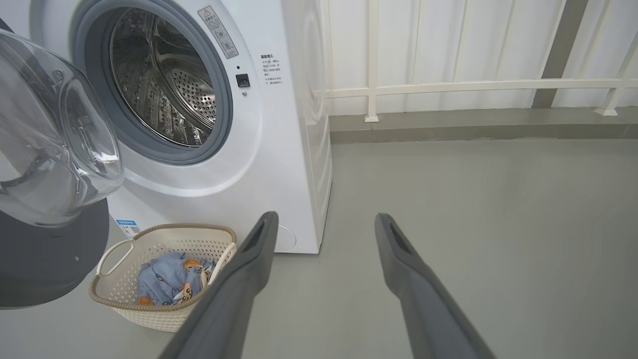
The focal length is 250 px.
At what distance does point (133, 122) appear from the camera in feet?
1.842

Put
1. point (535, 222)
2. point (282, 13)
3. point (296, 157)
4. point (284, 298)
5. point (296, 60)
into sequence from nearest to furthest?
point (282, 13), point (296, 60), point (296, 157), point (284, 298), point (535, 222)

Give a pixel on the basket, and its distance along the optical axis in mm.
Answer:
[150,316], 451 mm

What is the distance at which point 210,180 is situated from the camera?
0.569 metres

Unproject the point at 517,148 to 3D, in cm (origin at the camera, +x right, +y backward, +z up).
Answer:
(85.8, -102.9, 12.1)

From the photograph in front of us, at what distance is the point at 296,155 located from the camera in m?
0.477

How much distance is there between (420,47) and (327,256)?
1005mm

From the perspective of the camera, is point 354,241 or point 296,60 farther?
point 354,241

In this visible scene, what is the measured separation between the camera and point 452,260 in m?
0.599

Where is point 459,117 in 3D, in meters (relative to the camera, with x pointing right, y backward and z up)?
(0.712, -1.218, 0.296)

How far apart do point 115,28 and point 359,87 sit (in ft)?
3.189

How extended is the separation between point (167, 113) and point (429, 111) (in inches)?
47.88

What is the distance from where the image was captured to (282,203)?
1.809 feet

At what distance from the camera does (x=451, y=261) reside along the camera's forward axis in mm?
600

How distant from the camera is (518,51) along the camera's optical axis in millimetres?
1032

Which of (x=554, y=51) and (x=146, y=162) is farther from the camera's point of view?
(x=554, y=51)

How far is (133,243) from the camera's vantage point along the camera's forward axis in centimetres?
59.3

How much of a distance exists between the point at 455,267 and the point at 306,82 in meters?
0.544
